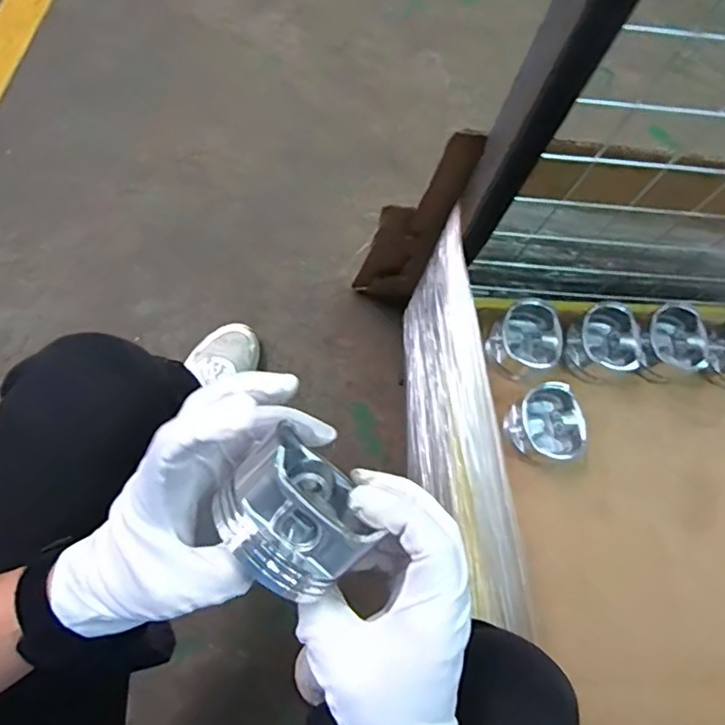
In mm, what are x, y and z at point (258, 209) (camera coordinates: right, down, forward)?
(-172, -252, 959)

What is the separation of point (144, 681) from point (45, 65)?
1018 millimetres

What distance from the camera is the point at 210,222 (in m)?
0.94

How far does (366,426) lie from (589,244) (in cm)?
41.7

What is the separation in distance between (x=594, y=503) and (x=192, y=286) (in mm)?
633

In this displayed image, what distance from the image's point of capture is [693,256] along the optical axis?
610 millimetres

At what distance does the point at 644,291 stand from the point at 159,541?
0.62 meters

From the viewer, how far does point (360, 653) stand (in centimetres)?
27.3

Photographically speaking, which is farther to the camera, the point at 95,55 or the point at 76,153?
the point at 95,55

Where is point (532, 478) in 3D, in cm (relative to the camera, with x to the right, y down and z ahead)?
(18.1, 12.4, 62.1)

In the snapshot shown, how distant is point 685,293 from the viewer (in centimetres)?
69.7

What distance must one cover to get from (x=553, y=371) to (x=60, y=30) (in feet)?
3.45

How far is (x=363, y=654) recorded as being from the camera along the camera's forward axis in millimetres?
272

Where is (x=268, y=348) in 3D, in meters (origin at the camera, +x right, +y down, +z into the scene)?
(-0.147, -0.021, 0.893)

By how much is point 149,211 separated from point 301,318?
308mm

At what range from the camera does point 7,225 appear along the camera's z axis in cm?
88.6

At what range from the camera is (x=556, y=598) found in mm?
587

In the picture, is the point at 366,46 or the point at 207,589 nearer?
the point at 207,589

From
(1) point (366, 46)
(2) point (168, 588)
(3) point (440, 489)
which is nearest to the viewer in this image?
(2) point (168, 588)

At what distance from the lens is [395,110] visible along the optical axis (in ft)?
3.41

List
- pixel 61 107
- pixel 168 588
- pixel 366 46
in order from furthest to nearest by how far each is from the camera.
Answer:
pixel 366 46
pixel 61 107
pixel 168 588

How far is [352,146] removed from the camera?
1.02m

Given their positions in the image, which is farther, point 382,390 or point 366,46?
point 366,46
